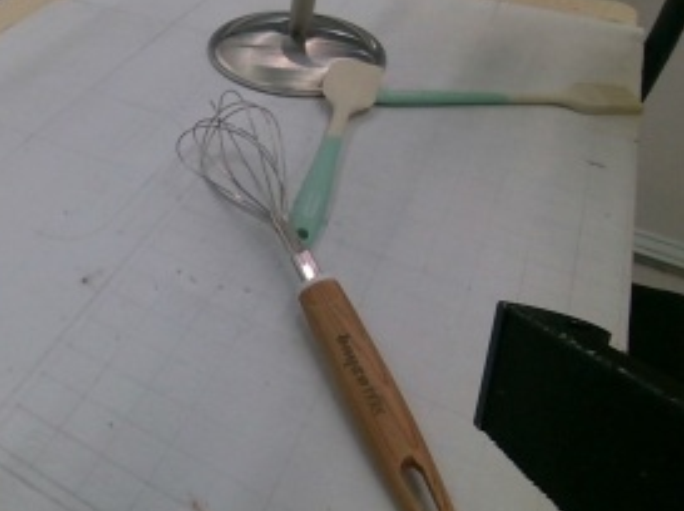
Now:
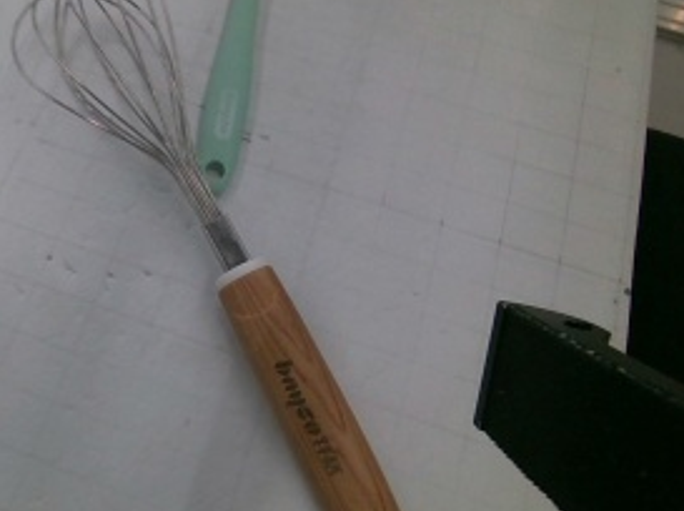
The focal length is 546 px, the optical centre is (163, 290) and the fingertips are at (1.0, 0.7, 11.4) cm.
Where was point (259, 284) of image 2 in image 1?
[328, 286]
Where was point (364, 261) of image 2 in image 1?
[408, 303]
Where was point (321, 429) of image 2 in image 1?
[369, 381]
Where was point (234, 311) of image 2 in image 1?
[308, 304]
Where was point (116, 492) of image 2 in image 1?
[208, 420]
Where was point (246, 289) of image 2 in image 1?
[319, 289]
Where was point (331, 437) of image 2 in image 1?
[377, 387]
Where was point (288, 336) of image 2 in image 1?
[347, 320]
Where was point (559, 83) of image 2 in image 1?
[561, 219]
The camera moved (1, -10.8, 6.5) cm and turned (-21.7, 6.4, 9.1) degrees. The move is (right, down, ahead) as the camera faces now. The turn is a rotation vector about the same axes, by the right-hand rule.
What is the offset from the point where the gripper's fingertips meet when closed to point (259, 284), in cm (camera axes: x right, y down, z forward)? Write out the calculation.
In image 1: (328, 286)
Lens distortion: small
Corrected for the turn = (328, 286) rotated by (21.7, -6.4, -9.1) degrees = (254, 48)
Disparity in y = 48 - 284 = -236 px
Pixels from centre = 48 - 290 = -242 px
Depth = (focal length * move down - pixels from centre * move ahead) / disparity = (546 * (-10.8) - (-242) * 6.5) / (-236) = (-5896.8 - (-1573)) / (-236) = -4323.8 / (-236) = 18.3 cm
Right of the camera = (x - centre x) * depth / focal length = (259 - 163) * 18.3 / 546 = 3.2 cm
Down from the camera = (y - centre y) * depth / focal length = (284 - 290) * 18.3 / 546 = -0.2 cm
From the fingertips = (right, down, depth) - fingertips = (3.2, -0.2, 18.3) - (1.0, 0.7, 11.4) = (2.2, -0.9, 6.9) cm
Would closing now pinch that exact spot? no
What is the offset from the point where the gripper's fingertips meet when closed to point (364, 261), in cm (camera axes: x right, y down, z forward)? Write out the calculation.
In image 1: (408, 303)
Lens distortion: small
Corrected for the turn = (408, 303) rotated by (21.7, -6.4, -9.1) degrees = (335, 56)
Disparity in y = 56 - 261 = -205 px
Pixels from centre = 56 - 290 = -234 px
Depth = (focal length * move down - pixels from centre * move ahead) / disparity = (546 * (-10.8) - (-234) * 6.5) / (-205) = (-5896.8 - (-1521)) / (-205) = -4375.8 / (-205) = 21.3 cm
Right of the camera = (x - centre x) * depth / focal length = (364 - 163) * 21.3 / 546 = 7.8 cm
Down from the camera = (y - centre y) * depth / focal length = (261 - 290) * 21.3 / 546 = -1.1 cm
From the fingertips = (right, down, depth) - fingertips = (7.8, -1.1, 21.3) - (1.0, 0.7, 11.4) = (6.8, -1.8, 9.9) cm
Would closing now pinch that exact spot? no
